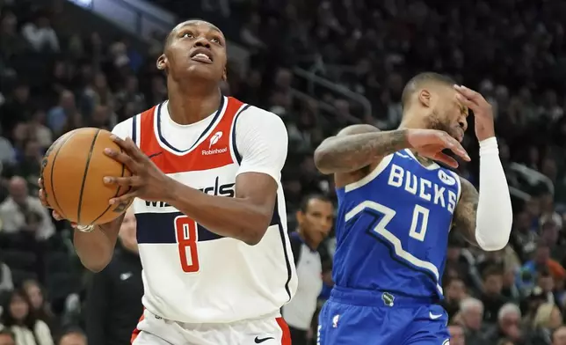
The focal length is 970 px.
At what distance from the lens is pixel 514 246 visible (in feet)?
43.8

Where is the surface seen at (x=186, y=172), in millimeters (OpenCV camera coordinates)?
(-384, -2, 3869)

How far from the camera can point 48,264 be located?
961cm

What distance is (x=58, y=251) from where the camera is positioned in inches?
392

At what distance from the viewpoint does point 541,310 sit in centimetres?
1050

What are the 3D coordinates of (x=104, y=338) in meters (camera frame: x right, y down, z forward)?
(-1.06, 0.98, 5.72)

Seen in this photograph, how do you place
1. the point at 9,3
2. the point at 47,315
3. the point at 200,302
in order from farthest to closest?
the point at 9,3
the point at 47,315
the point at 200,302

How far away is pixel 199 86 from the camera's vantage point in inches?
156

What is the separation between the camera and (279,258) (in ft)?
13.0

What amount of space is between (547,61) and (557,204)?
5.49m

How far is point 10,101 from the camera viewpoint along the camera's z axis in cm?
1275

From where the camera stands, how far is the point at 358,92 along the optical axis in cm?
1761

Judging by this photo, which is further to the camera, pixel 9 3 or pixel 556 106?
pixel 556 106

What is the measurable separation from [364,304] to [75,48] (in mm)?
10583

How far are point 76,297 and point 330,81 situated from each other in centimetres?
968

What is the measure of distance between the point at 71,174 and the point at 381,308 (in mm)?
2090

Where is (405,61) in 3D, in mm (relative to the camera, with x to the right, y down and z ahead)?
(2460, -2230, 19438)

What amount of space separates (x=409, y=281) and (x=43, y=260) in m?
5.85

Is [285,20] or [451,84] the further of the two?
[285,20]

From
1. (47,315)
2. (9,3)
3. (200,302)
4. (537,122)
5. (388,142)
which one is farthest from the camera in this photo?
(537,122)

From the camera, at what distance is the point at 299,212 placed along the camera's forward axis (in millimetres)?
8562

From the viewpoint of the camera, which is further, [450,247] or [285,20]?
[285,20]

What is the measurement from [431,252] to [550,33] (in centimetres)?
1753
